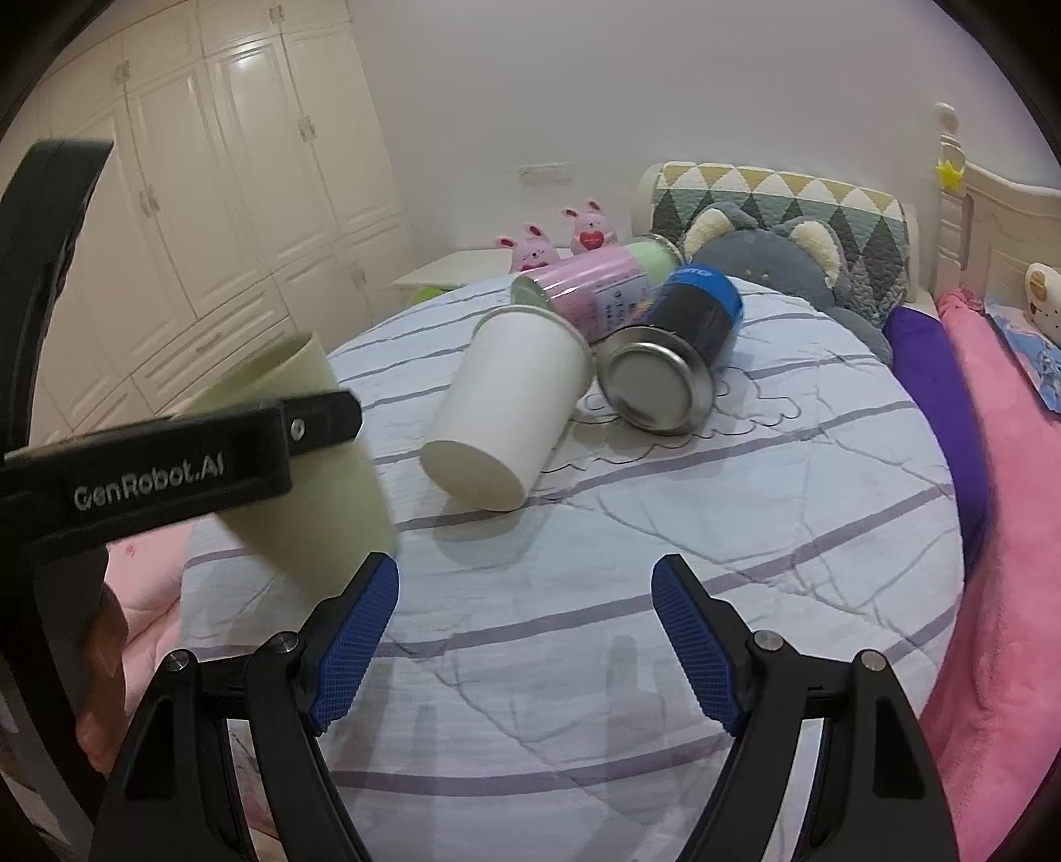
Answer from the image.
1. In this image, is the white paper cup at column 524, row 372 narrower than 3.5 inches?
yes
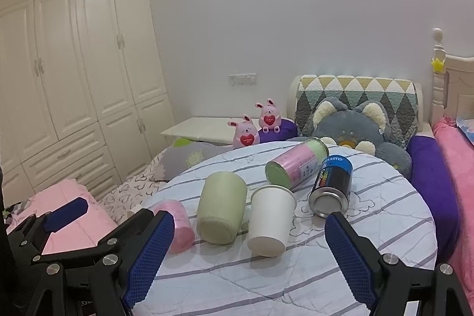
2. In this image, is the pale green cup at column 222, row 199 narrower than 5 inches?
yes
